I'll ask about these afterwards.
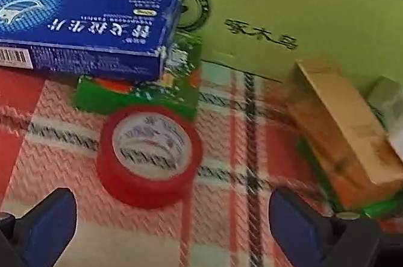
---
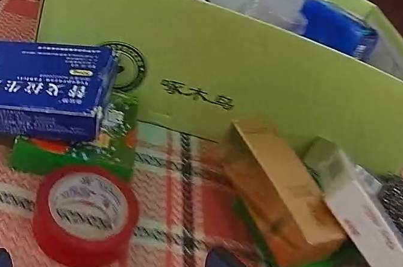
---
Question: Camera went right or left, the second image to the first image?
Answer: left

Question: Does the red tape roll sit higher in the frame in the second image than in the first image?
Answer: no

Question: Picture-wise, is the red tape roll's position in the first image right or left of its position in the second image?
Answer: right

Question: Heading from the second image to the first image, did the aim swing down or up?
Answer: down

